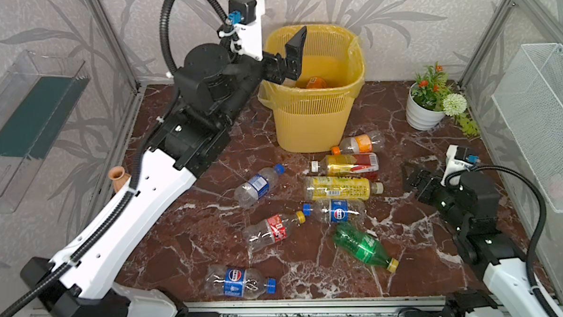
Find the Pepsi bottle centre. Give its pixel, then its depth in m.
(330, 211), 0.873 m
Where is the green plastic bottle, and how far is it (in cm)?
(366, 246), 81.1 cm
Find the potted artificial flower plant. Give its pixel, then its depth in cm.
(433, 96), 100.0 cm
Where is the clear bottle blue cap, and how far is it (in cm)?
(256, 187), 91.6 cm
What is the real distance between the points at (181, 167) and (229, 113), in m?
0.100
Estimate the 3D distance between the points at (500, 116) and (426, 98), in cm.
20.6
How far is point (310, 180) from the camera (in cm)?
92.0
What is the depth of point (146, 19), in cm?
107.1
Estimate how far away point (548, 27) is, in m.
0.848
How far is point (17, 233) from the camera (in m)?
0.744
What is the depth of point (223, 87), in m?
0.445
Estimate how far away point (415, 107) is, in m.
1.021
